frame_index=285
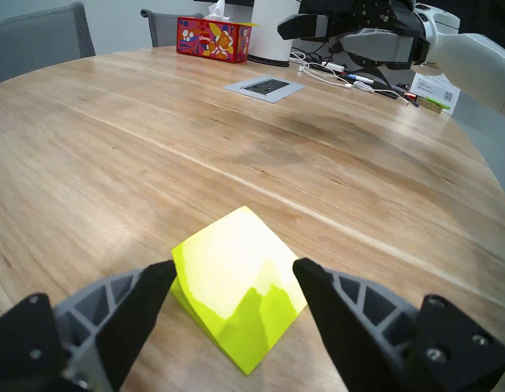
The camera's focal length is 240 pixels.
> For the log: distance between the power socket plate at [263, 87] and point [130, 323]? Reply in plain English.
Best guess: 0.550m.
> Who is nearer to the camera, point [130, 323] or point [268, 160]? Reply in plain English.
Going with point [130, 323].
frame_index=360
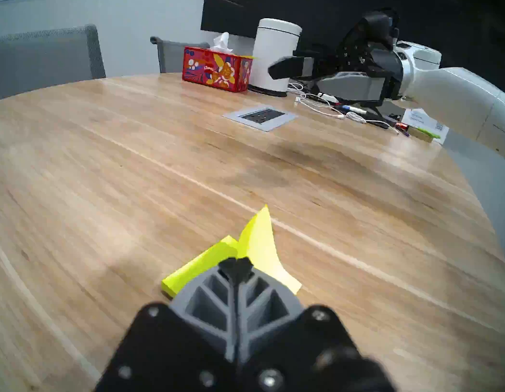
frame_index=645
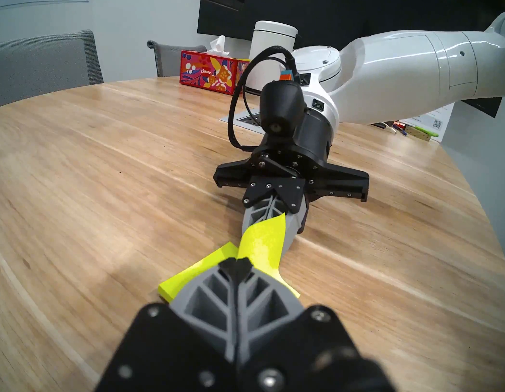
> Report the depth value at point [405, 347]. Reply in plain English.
Close to 0.160m.
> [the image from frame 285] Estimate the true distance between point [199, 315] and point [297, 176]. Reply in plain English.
approx 0.186m
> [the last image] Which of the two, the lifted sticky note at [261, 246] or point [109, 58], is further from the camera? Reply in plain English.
Point [109, 58], by depth.
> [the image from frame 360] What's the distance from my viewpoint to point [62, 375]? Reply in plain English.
That's 0.096m.
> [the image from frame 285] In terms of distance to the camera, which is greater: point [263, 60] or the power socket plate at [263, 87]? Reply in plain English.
That's point [263, 60].
